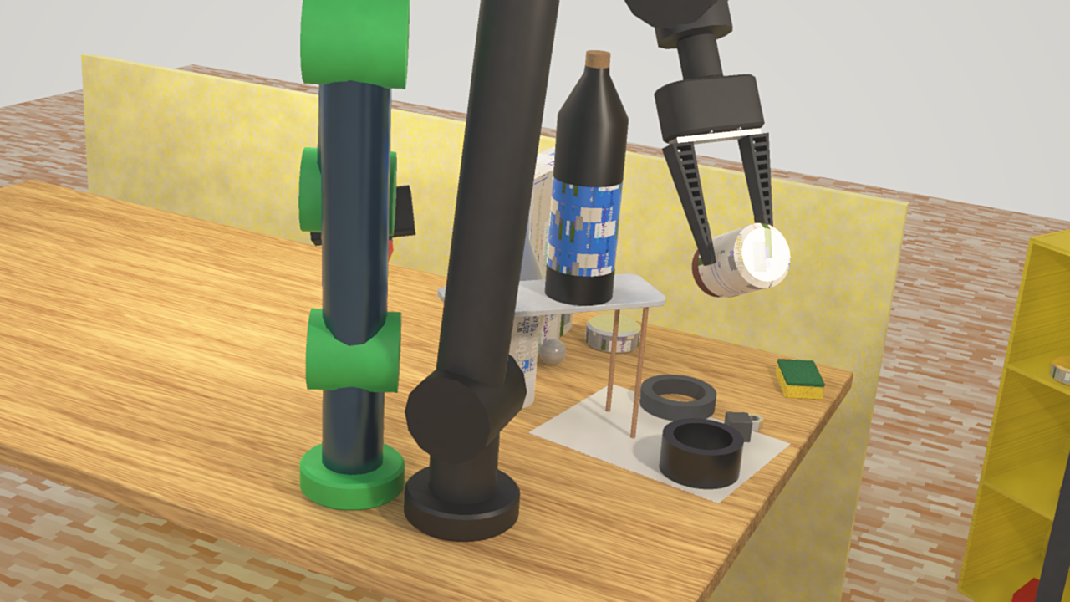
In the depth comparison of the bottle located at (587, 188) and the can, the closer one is the bottle.
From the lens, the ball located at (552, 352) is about 1.99 meters away.
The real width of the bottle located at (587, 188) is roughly 0.09 meters.
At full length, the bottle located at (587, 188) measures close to 0.32 meters.
